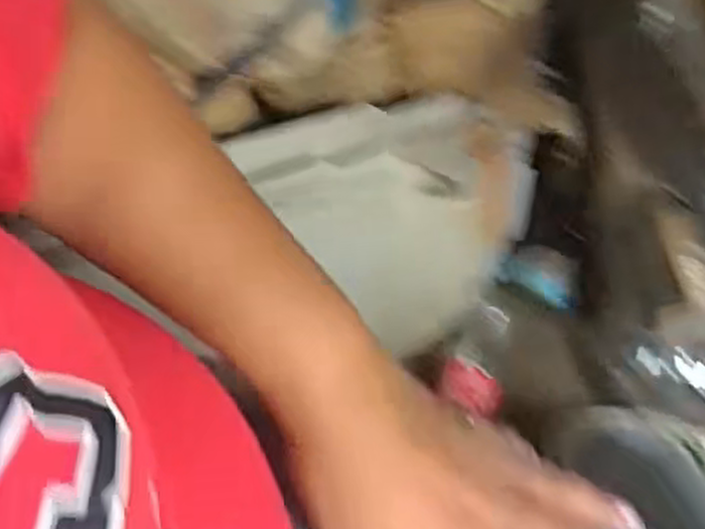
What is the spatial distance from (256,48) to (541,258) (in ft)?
1.354

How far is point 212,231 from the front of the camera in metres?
0.311

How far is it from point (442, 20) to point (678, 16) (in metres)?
0.160

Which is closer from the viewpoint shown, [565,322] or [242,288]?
[242,288]

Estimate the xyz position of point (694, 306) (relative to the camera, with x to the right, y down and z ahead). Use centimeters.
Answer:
(26.7, 3.0, 61.8)

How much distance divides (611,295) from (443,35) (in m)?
0.337

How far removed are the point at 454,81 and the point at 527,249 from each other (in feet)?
0.842

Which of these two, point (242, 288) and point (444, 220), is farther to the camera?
point (444, 220)

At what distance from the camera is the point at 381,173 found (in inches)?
24.02

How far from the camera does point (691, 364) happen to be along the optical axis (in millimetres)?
723

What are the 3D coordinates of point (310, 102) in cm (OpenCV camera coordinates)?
(-3.1, -12.5, 58.0)

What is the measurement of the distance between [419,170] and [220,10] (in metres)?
0.234

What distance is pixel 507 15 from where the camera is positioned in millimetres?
520

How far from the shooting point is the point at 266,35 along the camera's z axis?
18.75 inches

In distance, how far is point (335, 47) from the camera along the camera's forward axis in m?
0.530

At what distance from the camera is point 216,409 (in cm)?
30.5

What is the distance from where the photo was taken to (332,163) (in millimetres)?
593

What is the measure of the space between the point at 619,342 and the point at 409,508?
505mm

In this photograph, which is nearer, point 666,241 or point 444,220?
point 666,241

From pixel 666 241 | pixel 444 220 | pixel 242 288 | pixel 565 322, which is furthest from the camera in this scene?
pixel 565 322

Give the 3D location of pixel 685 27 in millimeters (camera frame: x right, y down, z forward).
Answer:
(189, -135, 426)

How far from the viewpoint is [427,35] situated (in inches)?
20.95

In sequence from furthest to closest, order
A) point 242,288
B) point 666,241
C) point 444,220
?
point 444,220 → point 666,241 → point 242,288
